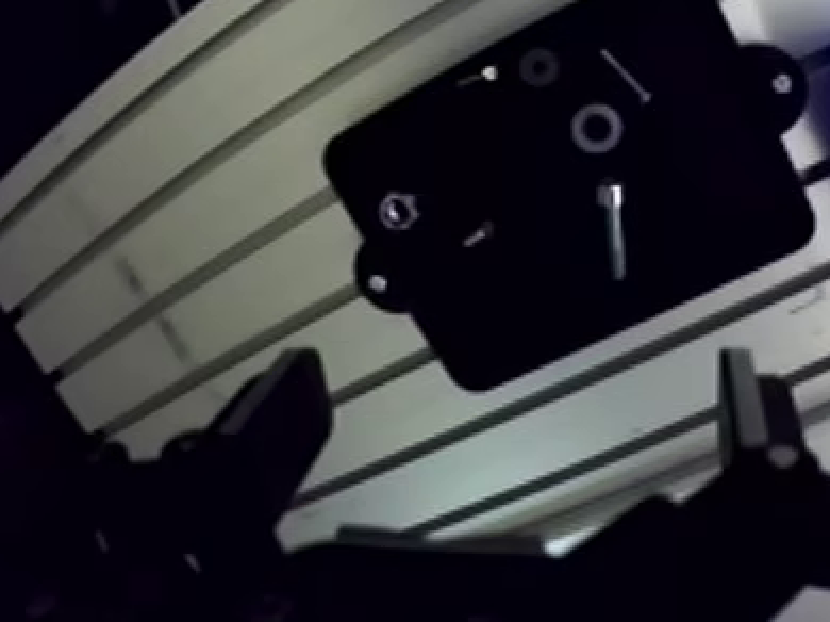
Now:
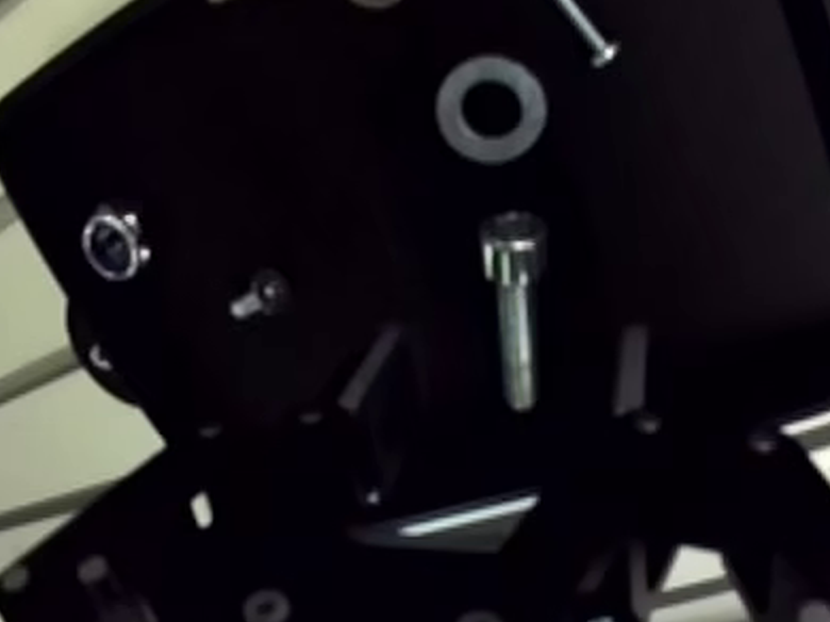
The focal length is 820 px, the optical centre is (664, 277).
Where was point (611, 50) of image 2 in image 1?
[648, 95]
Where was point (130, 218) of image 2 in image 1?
[410, 196]
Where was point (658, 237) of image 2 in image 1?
[679, 182]
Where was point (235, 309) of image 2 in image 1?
[466, 243]
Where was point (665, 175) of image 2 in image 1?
[679, 152]
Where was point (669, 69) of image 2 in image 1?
[675, 102]
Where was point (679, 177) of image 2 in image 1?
[686, 152]
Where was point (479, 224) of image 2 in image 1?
[594, 184]
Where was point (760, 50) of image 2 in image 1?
[715, 89]
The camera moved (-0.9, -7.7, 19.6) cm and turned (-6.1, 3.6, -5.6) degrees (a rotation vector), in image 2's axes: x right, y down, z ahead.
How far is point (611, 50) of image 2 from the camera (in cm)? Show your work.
Same point in image 1: (648, 95)
Lens distortion: small
Without the rotation = (648, 95) rotated by (6.1, -3.6, 5.6) degrees = (618, -3)
Shift in y = -3 - 50 = -53 px
Pixels from centre = -3 - 277 = -280 px
Depth = (focal length × move down - pixels from centre × move ahead) / shift = (820 × (-7.7) - (-280) × 19.6) / (-53) = (-6314 - (-5488)) / (-53) = -826 / (-53) = 15.6 cm
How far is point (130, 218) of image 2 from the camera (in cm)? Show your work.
Same point in image 1: (410, 196)
Lens distortion: too large to triangulate
Estimated depth ≈ 16.7 cm
